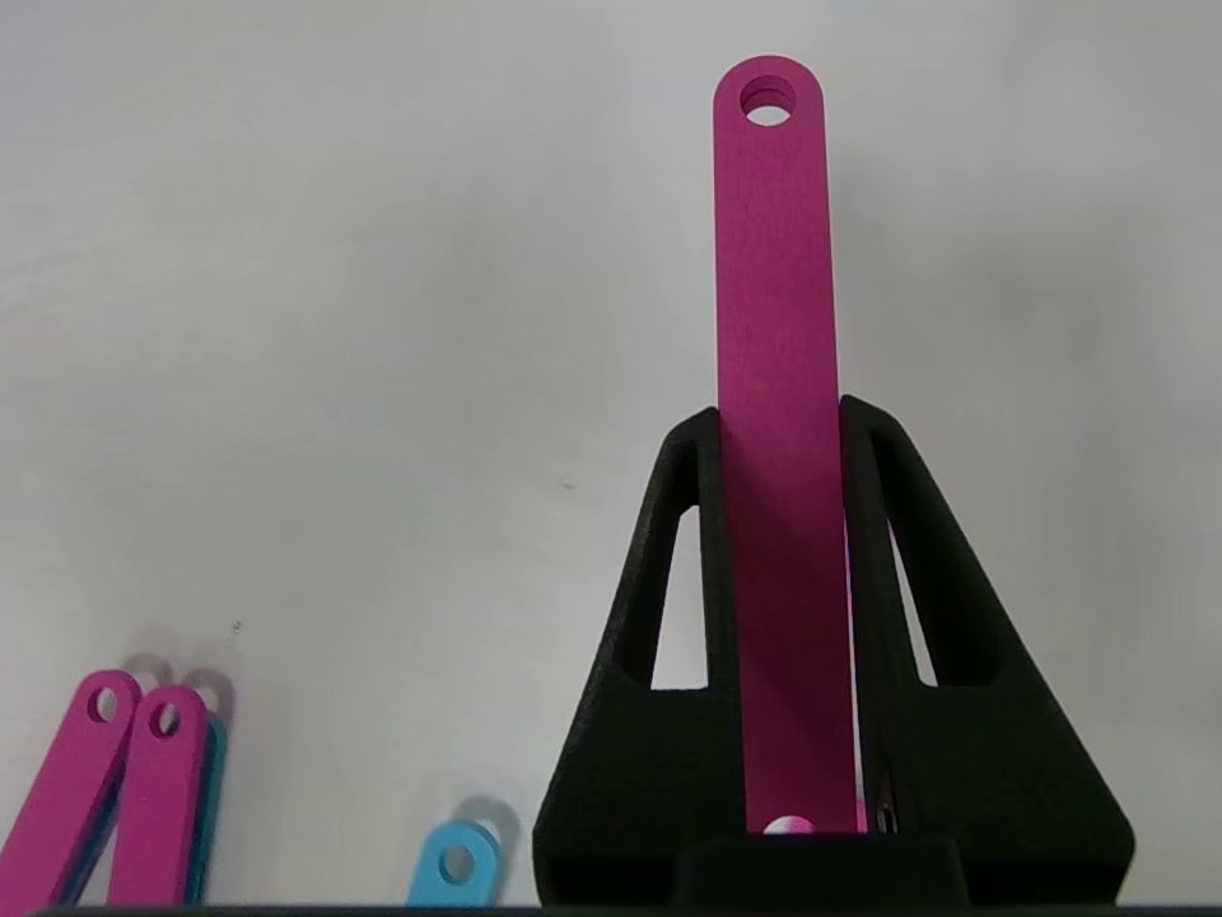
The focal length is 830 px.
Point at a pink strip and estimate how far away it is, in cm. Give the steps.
Position in the image: (78, 774)
Edges: (32, 786), (99, 818)
Apparent size = √((99 − 32)² + (818 − 786)²) = 74 px
Actual size ≈ 2.1 cm
Depth = focal length × actual size ÷ apparent size = 830 × 2.1 ÷ 74 = 23.6 cm
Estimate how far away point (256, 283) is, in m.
0.26
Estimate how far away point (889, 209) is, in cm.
22.9
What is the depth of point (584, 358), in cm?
23.5
